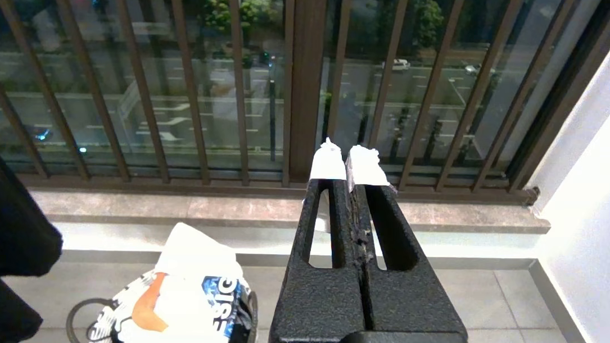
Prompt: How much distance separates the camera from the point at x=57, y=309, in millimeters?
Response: Approx. 1162 millimeters

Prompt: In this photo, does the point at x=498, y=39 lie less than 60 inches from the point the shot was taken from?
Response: Yep

